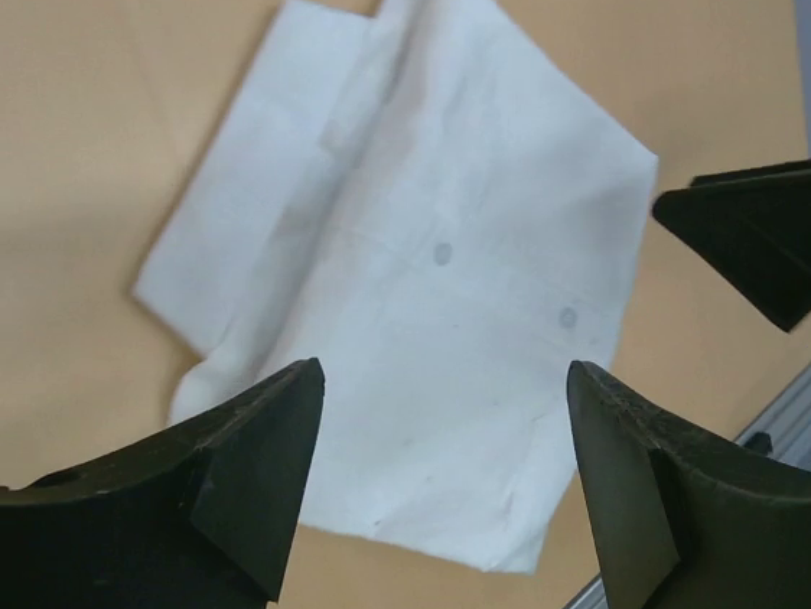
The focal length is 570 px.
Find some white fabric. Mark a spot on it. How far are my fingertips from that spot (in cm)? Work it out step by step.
Where the fingertips would meet: pixel (437, 370), depth ≈ 14.9 cm
White fabric: pixel (411, 211), depth ≈ 27.5 cm
Forward = object depth - fingertip depth = 27.5 - 14.9 = 12.6 cm
Right of the fingertips ≈ -1.8 cm
Down from the fingertips ≈ -6.4 cm
Straight-line distance = √(forward² + right² + down²) = √(12.6² + (-1.8)² + (-6.4)²) = 14.2 cm
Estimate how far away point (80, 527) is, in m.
0.058
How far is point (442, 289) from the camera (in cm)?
30.5
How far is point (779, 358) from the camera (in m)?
0.584
